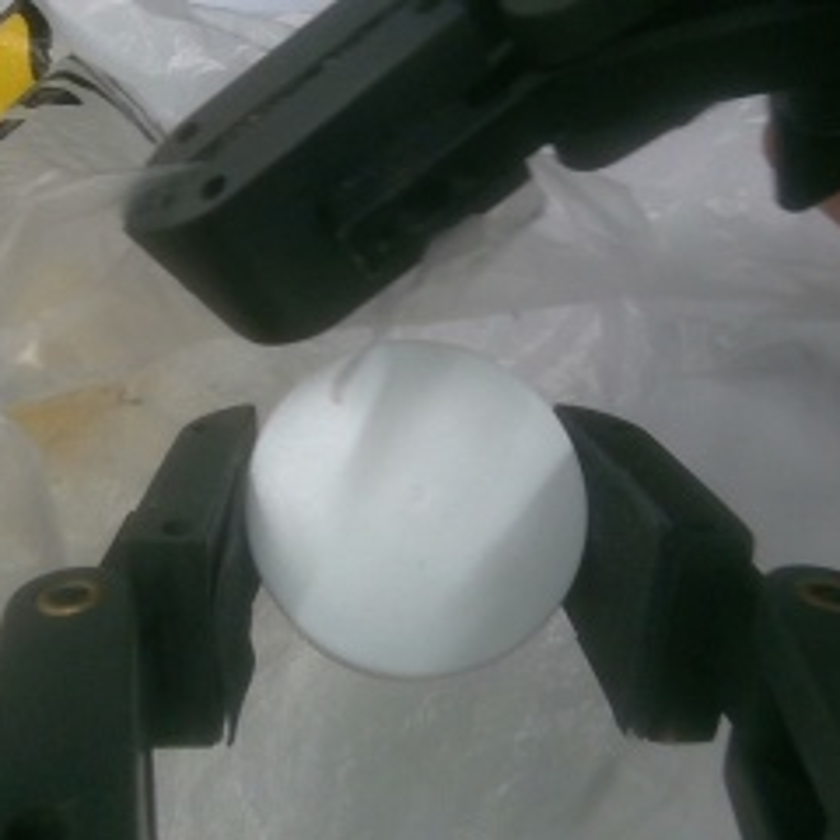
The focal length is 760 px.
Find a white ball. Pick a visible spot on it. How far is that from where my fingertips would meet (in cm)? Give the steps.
Where the fingertips would meet: pixel (397, 470), depth ≈ 11.4 cm
White ball: pixel (418, 481), depth ≈ 7.6 cm
Ahead = object depth - fingertip depth = 7.6 - 11.4 = -3.8 cm
Right of the fingertips ≈ -0.1 cm
Down from the fingertips ≈ -0.1 cm
Total distance = √(ahead² + right² + down²) = √((-3.8)² + (-0.1)² + (-0.1)²) = 3.8 cm
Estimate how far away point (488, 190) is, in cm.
7.9
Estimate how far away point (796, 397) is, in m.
0.237
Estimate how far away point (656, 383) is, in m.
0.238
